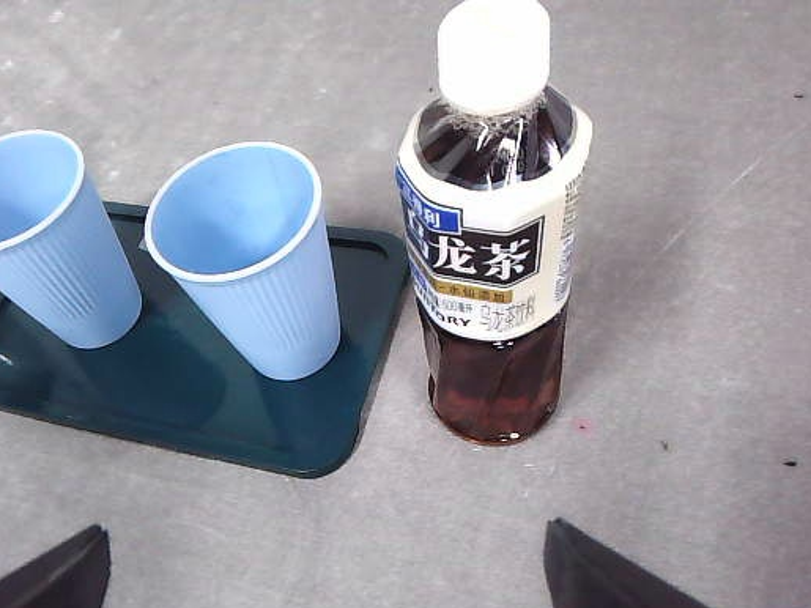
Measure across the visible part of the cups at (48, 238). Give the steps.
True span: about 7.5 cm
Edge pixels: (2, 294), (93, 185)
Apparent span = sqrt((93 - 2)^2 + (294 - 185)^2) = 142 px
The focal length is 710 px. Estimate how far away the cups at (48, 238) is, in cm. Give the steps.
Depth = focal length * true span / apparent span = 710 * 7.5 / 142 = 37.5 cm
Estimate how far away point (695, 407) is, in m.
0.344
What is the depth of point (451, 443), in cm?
36.1
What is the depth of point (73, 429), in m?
0.410
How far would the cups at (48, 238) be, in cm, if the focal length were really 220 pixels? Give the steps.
Depth = focal length * true span / apparent span = 220 * 7.5 / 142 = 11.6 cm
